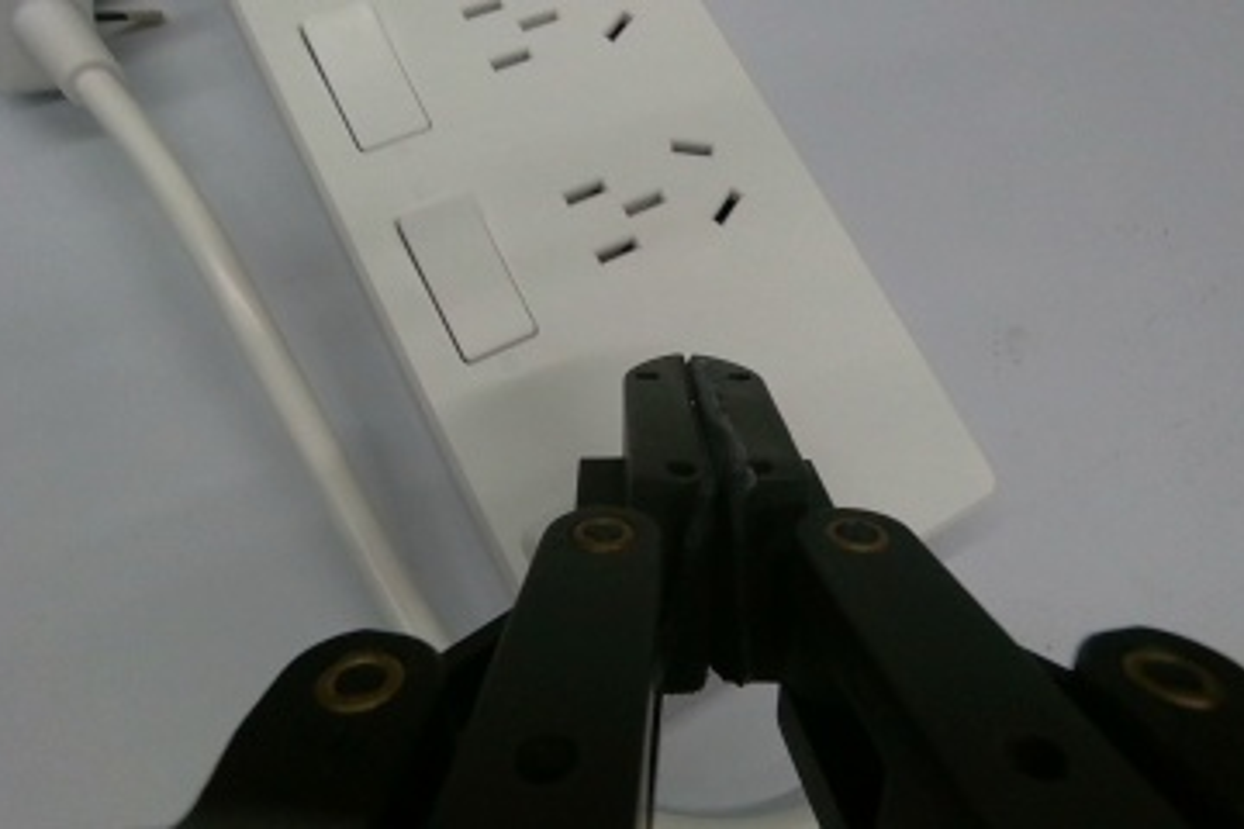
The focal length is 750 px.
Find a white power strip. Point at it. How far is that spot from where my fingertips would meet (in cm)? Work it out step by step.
Where the fingertips would meet: at (700, 464), depth: about 11.4 cm
White power strip: at (589, 222), depth: about 13.7 cm
Forward = object depth - fingertip depth = 13.7 - 11.4 = 2.3 cm
Right of the fingertips: about -1.8 cm
Down from the fingertips: about -4.3 cm
Total distance = sqrt(forward^2 + right^2 + down^2) = sqrt(2.3^2 + (-1.8)^2 + (-4.3)^2) = 5.2 cm
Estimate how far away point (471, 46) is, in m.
0.143
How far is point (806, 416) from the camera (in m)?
0.133
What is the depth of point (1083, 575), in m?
0.160
